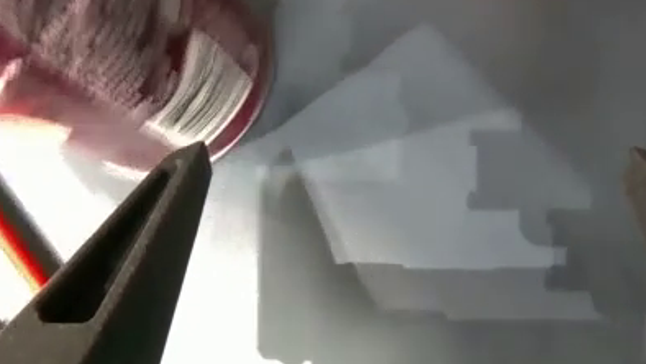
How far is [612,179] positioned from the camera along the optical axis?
0.533 ft

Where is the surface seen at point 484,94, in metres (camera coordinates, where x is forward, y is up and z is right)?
(0.173, 0.029, 0.054)

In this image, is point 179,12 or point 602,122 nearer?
point 179,12

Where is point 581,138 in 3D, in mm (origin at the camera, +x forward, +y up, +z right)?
(166, 14, 84)

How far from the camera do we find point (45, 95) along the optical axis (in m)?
0.10

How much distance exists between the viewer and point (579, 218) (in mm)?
162

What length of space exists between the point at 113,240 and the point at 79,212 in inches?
3.99

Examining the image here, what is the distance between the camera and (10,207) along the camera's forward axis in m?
0.19

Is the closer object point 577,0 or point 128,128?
point 128,128

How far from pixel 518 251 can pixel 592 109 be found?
5.3cm

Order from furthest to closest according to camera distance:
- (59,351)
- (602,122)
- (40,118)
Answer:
(602,122)
(40,118)
(59,351)

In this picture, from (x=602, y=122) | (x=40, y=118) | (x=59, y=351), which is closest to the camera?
(x=59, y=351)

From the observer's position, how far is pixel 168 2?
0.370 ft

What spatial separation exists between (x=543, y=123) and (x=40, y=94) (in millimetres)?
140

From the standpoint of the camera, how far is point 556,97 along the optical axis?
16.9cm

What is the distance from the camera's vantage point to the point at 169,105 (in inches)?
5.22

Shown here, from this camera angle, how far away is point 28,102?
9.9 cm

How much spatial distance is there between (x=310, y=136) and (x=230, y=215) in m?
0.04

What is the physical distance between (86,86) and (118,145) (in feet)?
0.11

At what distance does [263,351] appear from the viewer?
172 mm

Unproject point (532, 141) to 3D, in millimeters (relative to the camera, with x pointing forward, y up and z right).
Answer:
(168, 13, 68)

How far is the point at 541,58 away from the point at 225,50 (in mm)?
103
